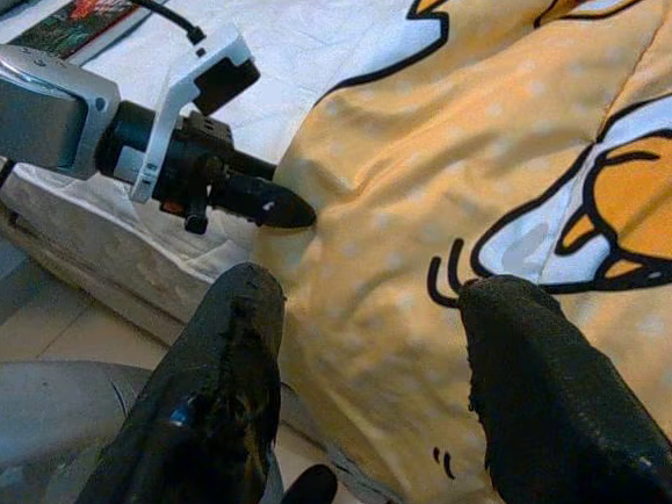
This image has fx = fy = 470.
The distance from the camera to the point at (150, 414) is 2.4 in.
The distance from the camera to the point at (300, 168) is 13.0 in.
The distance from the camera to the point at (237, 259) is 16.1 in.
